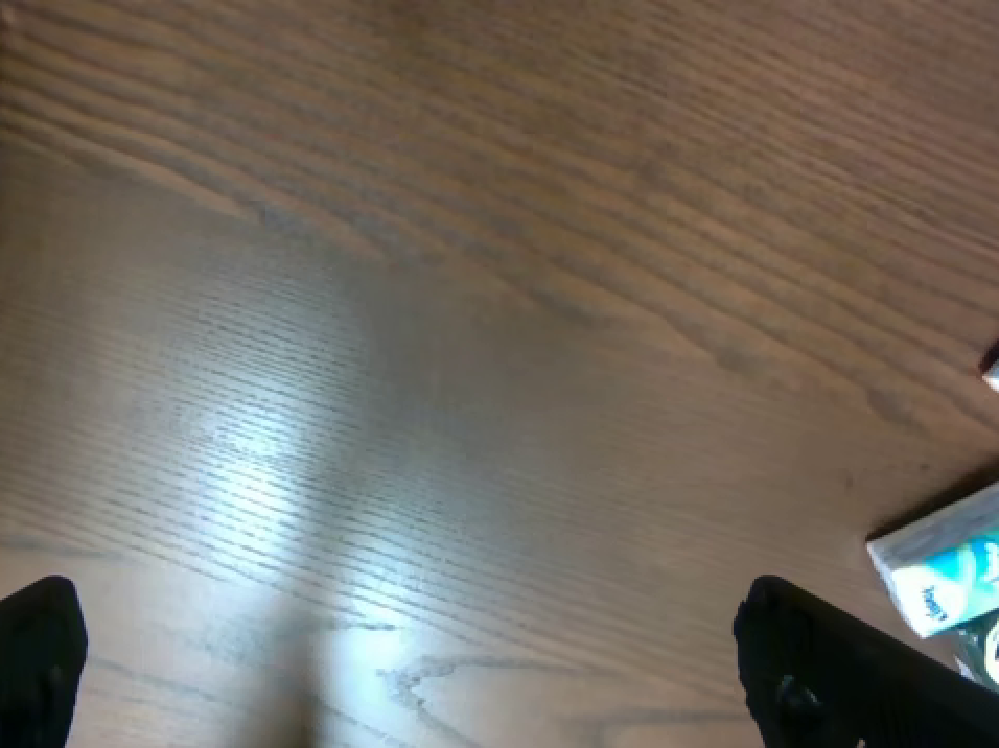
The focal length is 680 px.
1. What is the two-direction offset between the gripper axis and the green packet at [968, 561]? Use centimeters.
Move the gripper 27.5 cm right and 15.1 cm down.
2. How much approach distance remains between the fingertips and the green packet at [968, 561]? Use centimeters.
About 18.3 cm.
